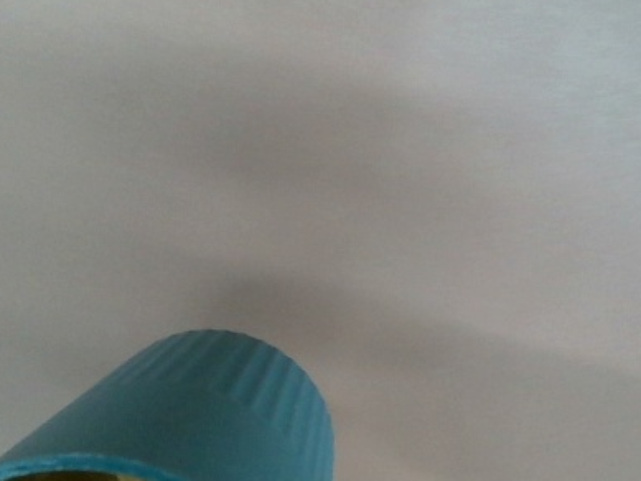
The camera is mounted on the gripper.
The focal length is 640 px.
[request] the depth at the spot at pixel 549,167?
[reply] Roughly 25 cm.
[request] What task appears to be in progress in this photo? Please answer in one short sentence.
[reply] The task cannot be determined from this photo alone.
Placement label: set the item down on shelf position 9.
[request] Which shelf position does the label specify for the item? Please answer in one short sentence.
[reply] The label specifies shelf position 9.
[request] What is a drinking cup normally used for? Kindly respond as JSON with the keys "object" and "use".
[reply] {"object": "drinking cup", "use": "holding liquids for drinking"}
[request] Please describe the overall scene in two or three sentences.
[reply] A blue-green, rounded object with a ridged section enters the view from the lower left corner. The rest of the photo is filled by a plain, pale greyish surface with soft, blurry shadows across it.
